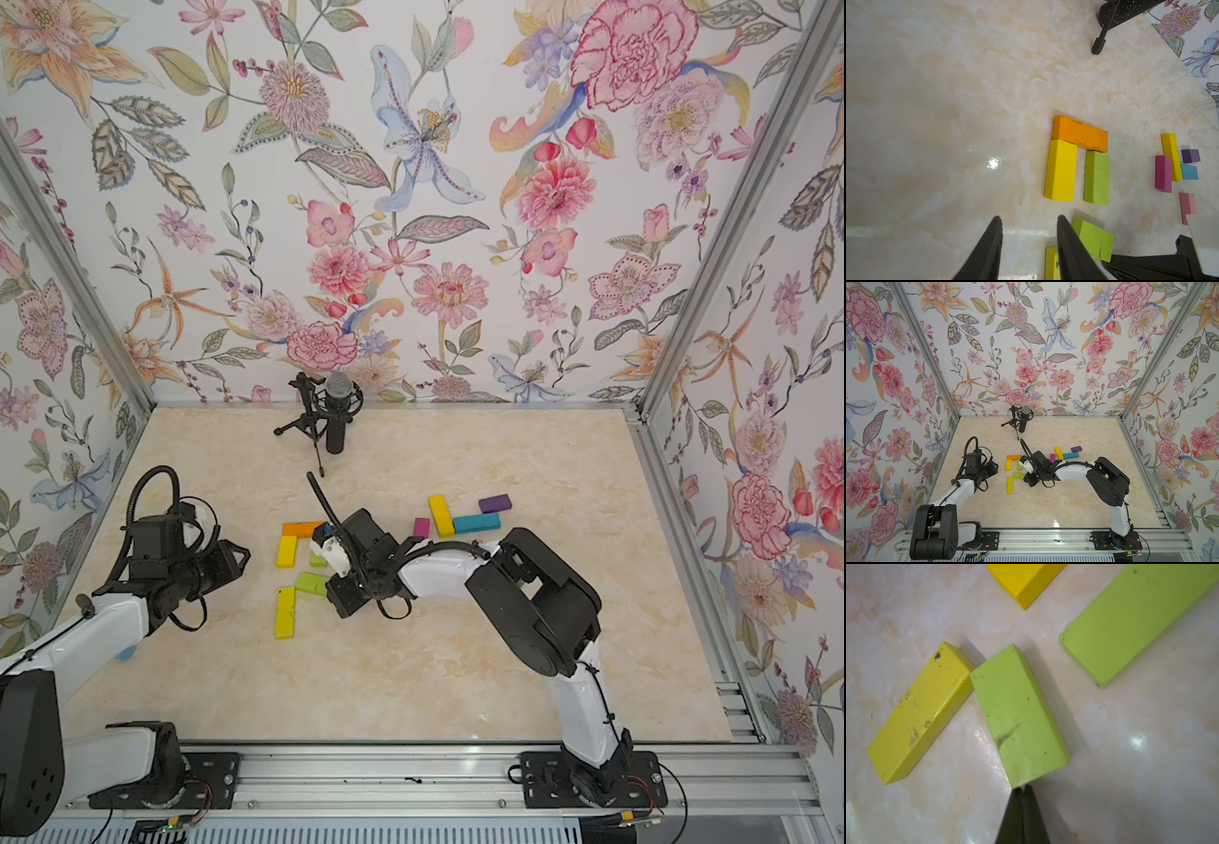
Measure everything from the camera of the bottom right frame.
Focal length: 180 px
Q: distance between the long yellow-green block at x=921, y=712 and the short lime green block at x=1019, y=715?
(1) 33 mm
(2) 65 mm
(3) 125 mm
(2) 65 mm
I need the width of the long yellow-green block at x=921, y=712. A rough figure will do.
32 mm.
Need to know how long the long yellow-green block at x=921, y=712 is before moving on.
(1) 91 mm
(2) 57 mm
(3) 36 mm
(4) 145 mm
(1) 91 mm
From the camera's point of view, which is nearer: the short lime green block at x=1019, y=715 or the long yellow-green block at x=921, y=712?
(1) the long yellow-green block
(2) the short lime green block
(2) the short lime green block
